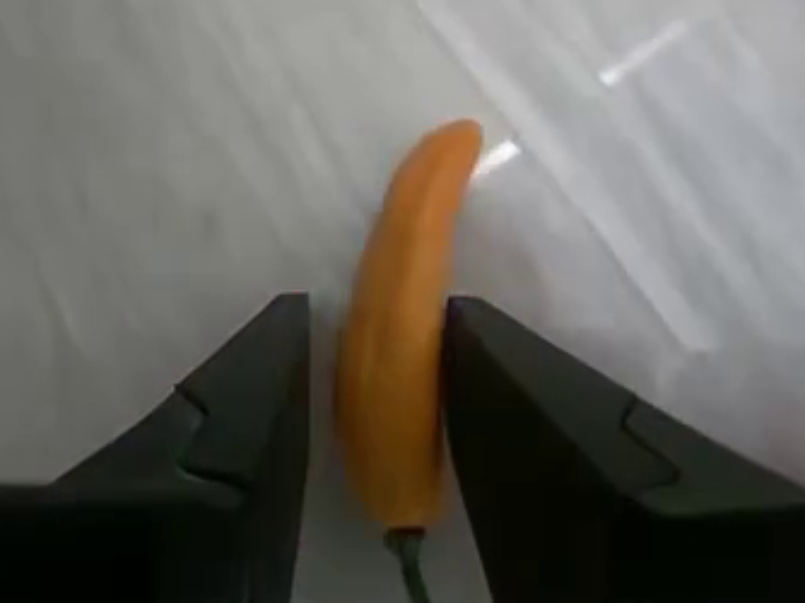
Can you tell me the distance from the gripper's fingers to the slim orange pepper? Approximately 1.1 centimeters.
